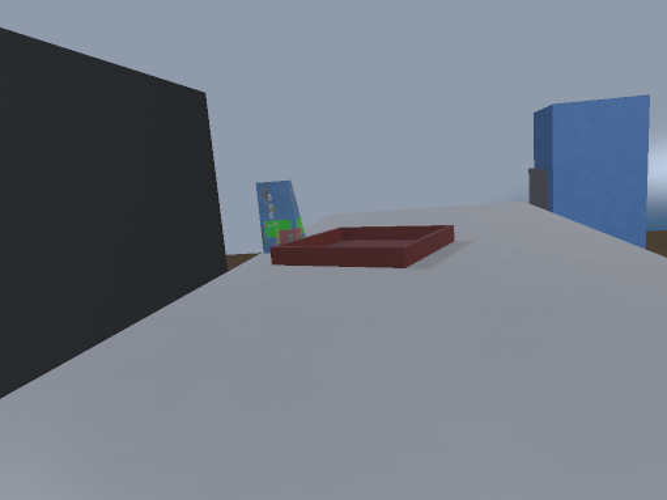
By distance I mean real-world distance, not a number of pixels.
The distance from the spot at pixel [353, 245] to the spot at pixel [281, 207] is 0.13 m.
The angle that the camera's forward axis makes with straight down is 81°.
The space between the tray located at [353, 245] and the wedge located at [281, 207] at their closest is 0.02 m.
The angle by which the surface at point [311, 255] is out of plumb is 0°.
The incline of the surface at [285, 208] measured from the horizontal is 90°.
